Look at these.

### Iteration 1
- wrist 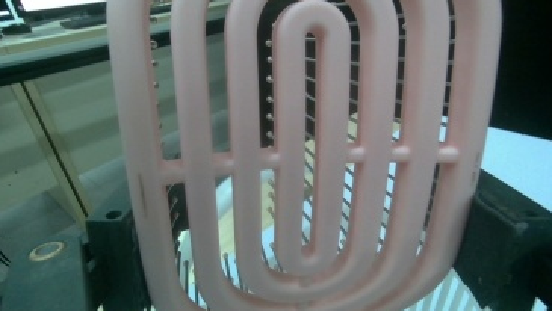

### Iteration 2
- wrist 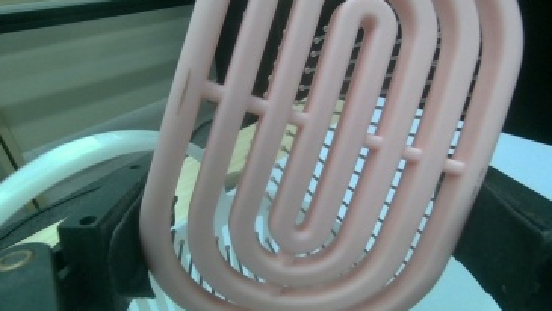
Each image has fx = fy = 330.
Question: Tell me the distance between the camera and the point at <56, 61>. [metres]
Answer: About 1.066 m

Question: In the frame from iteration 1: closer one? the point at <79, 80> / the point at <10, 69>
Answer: The point at <10, 69>

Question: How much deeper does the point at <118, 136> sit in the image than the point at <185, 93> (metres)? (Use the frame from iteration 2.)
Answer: About 0.027 m

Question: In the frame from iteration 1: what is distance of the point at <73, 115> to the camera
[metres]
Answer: About 1.117 m

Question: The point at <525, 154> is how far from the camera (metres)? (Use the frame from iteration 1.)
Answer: About 0.371 m

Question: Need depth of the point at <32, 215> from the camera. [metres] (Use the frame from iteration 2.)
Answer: About 1.190 m

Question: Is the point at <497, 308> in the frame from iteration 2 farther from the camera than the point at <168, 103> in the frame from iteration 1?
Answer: No

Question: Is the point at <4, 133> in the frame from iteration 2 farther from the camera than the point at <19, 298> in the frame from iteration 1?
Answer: Yes

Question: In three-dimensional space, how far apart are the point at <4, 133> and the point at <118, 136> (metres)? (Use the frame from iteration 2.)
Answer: About 1.261 m

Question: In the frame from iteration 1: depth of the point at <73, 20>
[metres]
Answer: About 1.177 m

